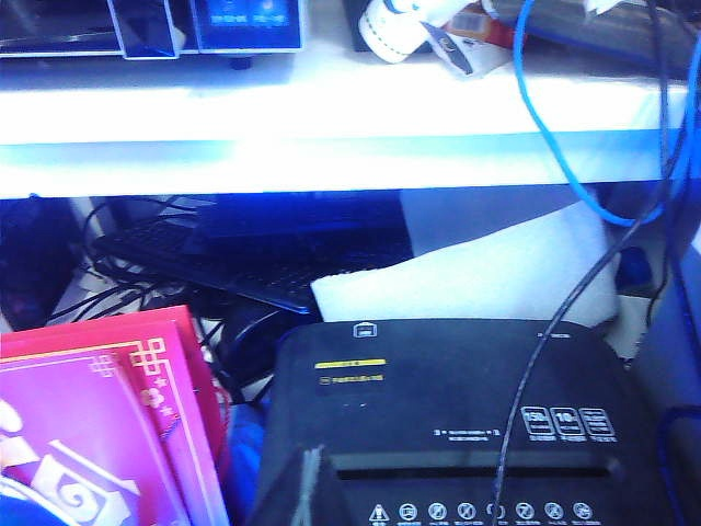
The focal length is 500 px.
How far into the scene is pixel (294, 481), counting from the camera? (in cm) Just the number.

8.5

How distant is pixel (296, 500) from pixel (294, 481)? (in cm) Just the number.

0.5

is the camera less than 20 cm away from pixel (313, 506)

Yes

